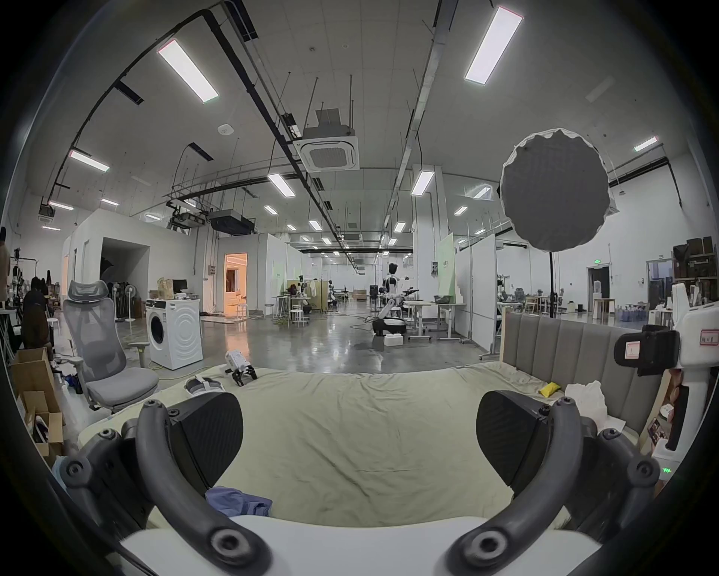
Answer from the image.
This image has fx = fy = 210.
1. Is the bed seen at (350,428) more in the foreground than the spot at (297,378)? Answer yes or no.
Yes.
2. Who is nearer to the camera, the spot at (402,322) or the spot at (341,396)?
The spot at (341,396).
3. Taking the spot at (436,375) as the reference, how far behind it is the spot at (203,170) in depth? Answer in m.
4.23 m.
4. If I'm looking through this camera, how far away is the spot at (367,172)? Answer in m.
6.67 m.
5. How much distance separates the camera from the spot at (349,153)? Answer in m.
3.12 m.
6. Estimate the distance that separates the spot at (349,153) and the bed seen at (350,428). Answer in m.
3.72 m.
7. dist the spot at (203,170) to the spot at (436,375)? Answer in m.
8.68 m.
